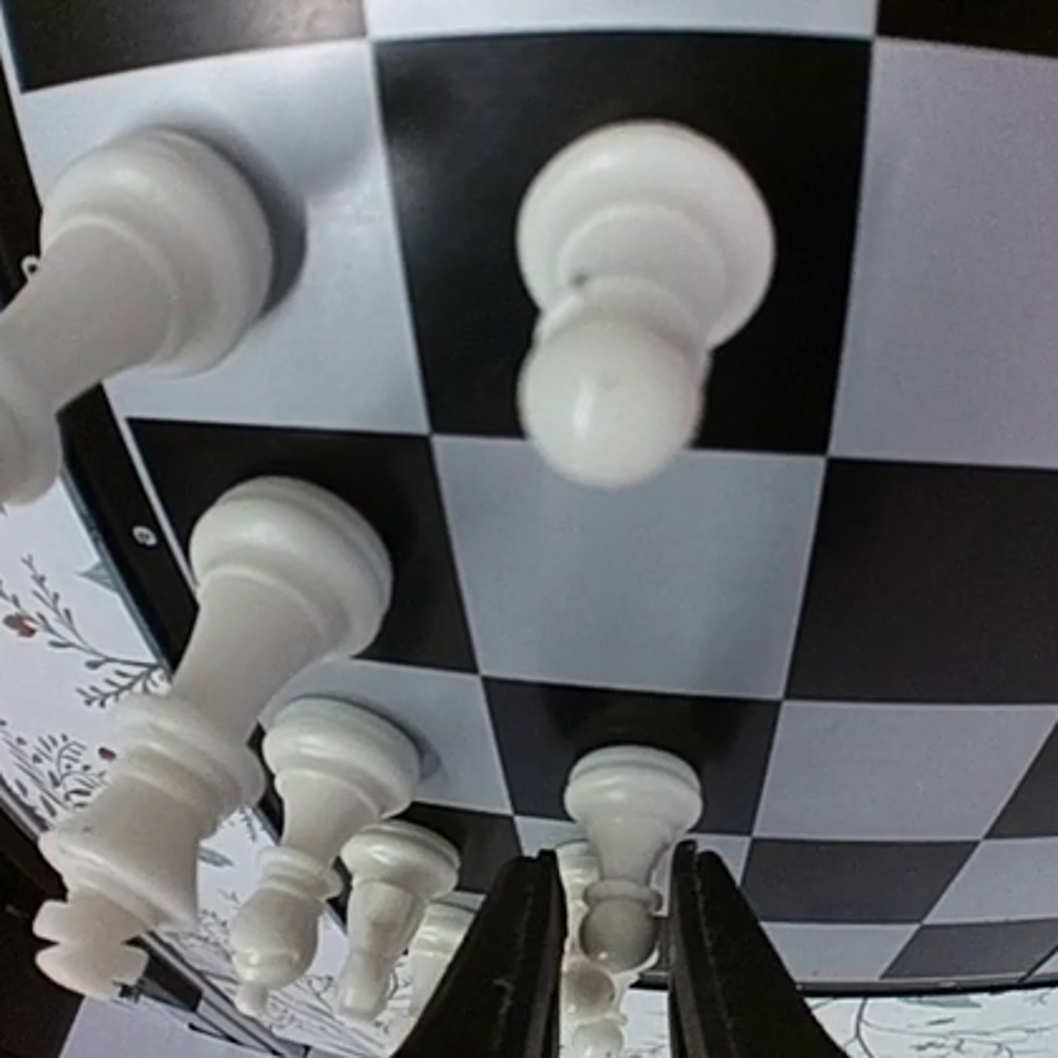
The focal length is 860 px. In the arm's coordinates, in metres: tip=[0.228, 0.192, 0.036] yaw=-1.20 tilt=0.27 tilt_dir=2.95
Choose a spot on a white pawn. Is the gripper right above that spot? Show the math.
White pawn: at (641, 227)
Spot straight below the gripper: (621, 806)
Error right in the image ≈ 0.002 m
Error up in the image ≈ 0.080 m
Image right, in the arm's axes = (cos(yaw), sin(yaw)) = (cos(-1.20), sin(-1.20)) = (0.362, -0.932)
Image up, in the arm's axes = (-sin(yaw), cos(yaw)) = (0.932, 0.362)
Move = error right · image right + error up · image up = 0.002 · (0.362, -0.932) + 0.080 · (0.932, 0.362) = (0.075, 0.027) m
New position = tip + move = (0.228, 0.192) + (0.075, 0.027) = (0.303, 0.219) m
Distance to move = √(0.075² + 0.027²) = 0.080 m
Lined up (within 0.02 m)? 0.080 ≥ 0.02, so no
